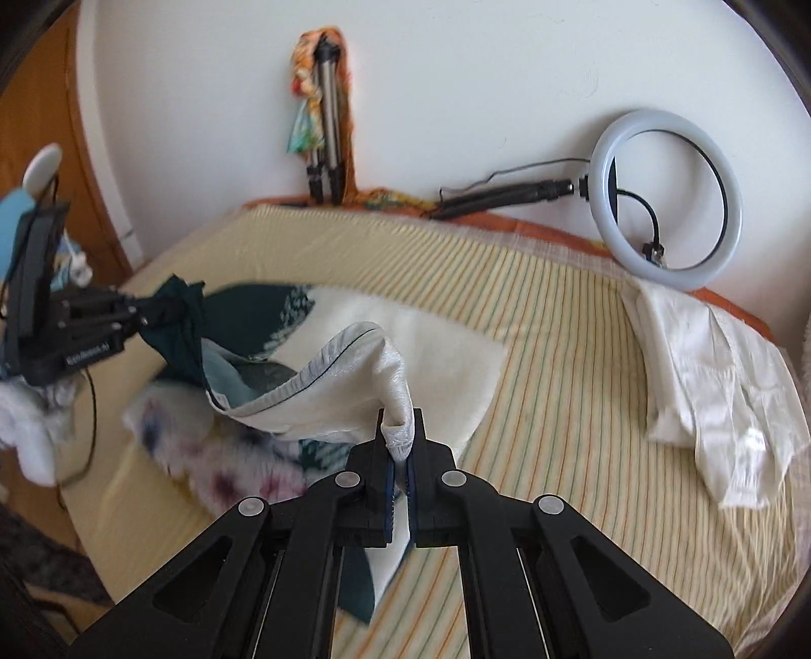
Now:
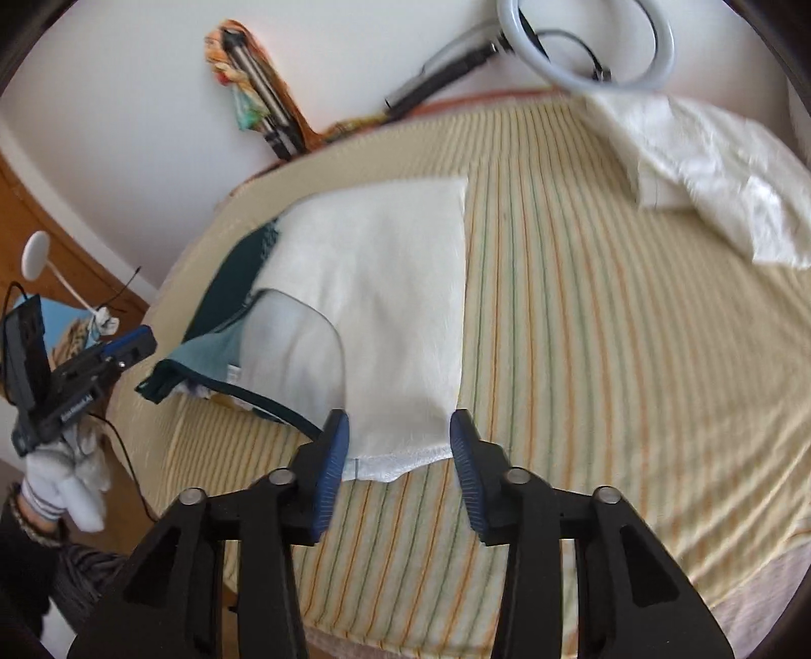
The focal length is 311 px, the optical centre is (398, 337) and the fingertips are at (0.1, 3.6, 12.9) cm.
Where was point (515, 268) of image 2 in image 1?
[519, 483]
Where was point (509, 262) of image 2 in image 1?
[516, 473]
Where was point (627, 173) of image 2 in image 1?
[649, 397]
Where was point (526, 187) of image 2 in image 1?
[556, 385]
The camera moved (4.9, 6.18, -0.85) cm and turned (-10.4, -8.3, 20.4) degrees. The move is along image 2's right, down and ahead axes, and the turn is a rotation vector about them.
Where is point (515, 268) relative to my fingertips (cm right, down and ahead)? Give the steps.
Match in image 1: (519, 483)
Lens distortion: too large to triangulate
Depth by eye ≈ 16.6 cm
Right of the camera ≈ 6.7 cm
Down from the camera ≈ -3.9 cm
Offset = (right, down, depth) - fingertips = (6.7, -3.9, 16.6) - (0.1, 3.6, 12.9) = (6.6, -7.5, 3.7) cm
Would the fingertips close on that exact spot? no
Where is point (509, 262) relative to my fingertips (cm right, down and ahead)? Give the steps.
Match in image 1: (516, 473)
Lens distortion: too large to triangulate
Depth by eye ≈ 16.9 cm
Right of the camera ≈ 6.5 cm
Down from the camera ≈ -4.3 cm
Offset = (right, down, depth) - fingertips = (6.5, -4.3, 16.9) - (0.1, 3.6, 12.9) = (6.4, -7.9, 4.0) cm
Would the fingertips close on that exact spot? no
